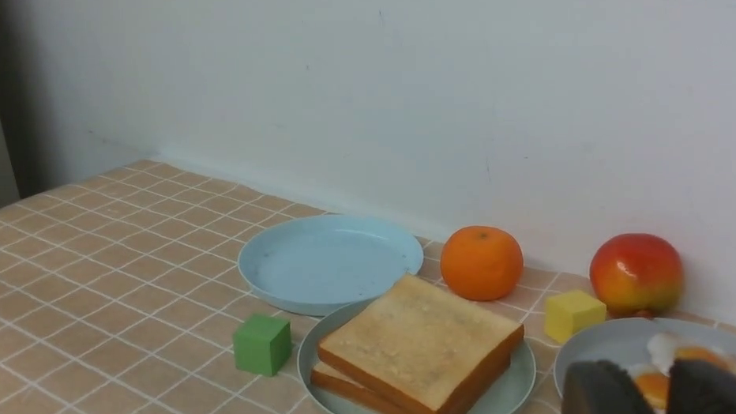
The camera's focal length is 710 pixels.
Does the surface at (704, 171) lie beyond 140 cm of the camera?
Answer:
no
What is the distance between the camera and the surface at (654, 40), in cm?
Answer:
60.5 cm
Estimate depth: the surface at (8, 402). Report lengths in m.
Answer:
0.556 m
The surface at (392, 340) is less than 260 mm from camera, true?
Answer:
no
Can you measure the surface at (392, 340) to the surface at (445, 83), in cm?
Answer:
30.0 cm
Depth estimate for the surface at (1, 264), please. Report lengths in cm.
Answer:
77.0 cm
